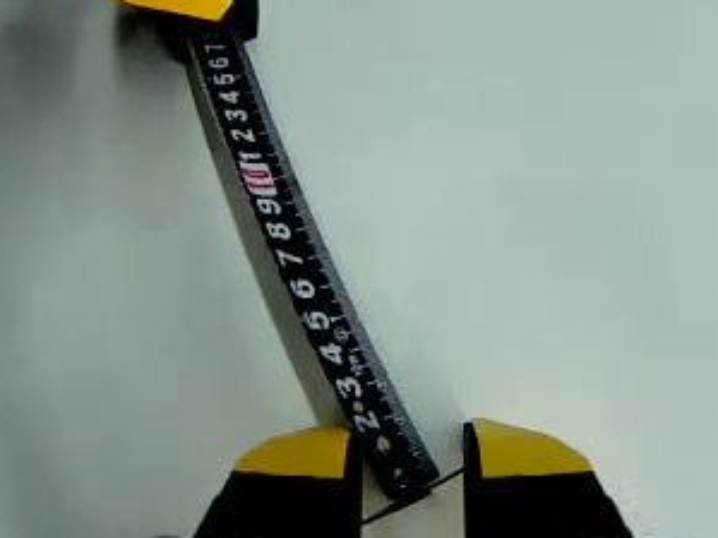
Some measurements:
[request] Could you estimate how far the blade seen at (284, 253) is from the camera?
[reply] ~15 cm
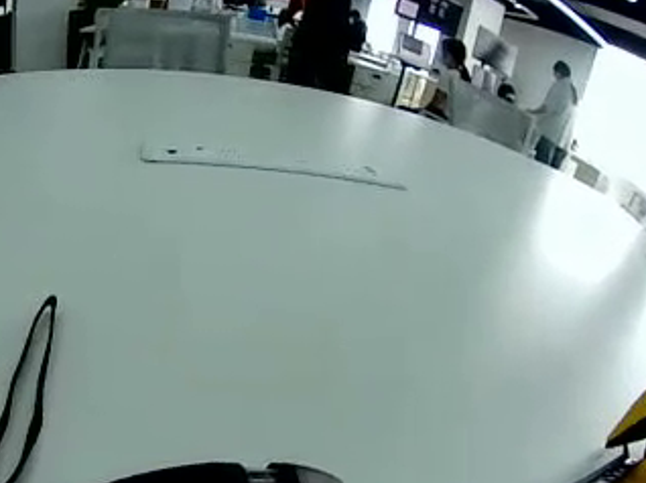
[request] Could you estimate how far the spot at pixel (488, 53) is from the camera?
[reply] ~401 cm
